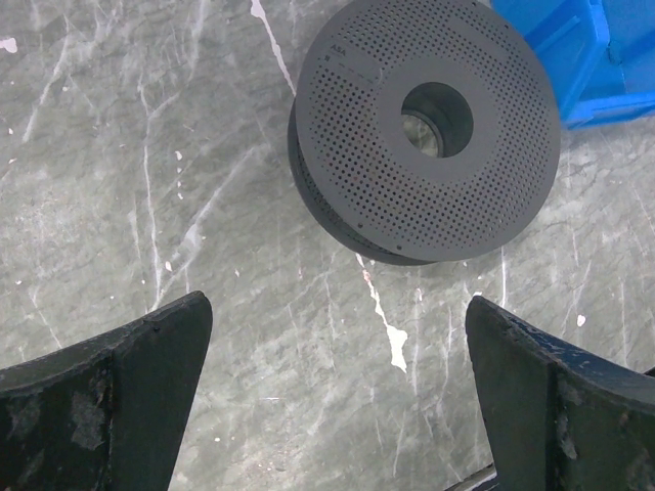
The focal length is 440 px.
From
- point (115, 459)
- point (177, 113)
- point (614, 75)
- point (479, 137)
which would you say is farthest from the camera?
point (614, 75)

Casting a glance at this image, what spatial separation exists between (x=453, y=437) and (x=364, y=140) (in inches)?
9.80

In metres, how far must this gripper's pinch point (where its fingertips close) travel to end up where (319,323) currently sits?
0.200

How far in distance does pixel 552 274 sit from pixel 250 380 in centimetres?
27.5

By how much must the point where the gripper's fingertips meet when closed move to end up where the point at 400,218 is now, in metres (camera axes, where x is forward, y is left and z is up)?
(0.144, -0.046, 0.036)

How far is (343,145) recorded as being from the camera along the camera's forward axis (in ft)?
0.955

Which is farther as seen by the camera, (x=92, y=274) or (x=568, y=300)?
(x=568, y=300)

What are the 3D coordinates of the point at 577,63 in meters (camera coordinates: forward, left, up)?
(0.303, -0.179, 0.130)

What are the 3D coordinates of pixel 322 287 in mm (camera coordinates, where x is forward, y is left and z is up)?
(347, 3, -33)

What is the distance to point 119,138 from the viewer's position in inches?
13.01

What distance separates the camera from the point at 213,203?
1.109 feet

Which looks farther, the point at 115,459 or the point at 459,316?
the point at 459,316

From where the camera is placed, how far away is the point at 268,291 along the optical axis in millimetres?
340

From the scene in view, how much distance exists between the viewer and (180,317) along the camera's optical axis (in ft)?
0.412

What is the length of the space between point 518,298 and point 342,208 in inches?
7.66

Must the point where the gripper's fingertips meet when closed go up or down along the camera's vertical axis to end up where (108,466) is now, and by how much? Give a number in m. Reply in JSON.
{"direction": "down", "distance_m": 0.026}

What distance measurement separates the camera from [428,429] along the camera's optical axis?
35.2cm

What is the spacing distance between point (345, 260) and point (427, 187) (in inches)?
3.60

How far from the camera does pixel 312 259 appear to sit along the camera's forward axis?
0.348 metres

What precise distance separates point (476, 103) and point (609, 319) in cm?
24.4

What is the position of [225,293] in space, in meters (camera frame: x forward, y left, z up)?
(0.334, 0.075, -0.035)

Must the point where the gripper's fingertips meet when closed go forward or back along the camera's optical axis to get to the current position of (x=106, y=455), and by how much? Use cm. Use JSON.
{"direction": "back", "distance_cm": 5.9}

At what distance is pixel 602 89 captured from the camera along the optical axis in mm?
408

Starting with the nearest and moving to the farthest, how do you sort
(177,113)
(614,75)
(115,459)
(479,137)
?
(115,459), (479,137), (177,113), (614,75)

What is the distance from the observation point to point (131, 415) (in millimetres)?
99

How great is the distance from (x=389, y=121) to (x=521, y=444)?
0.787ft
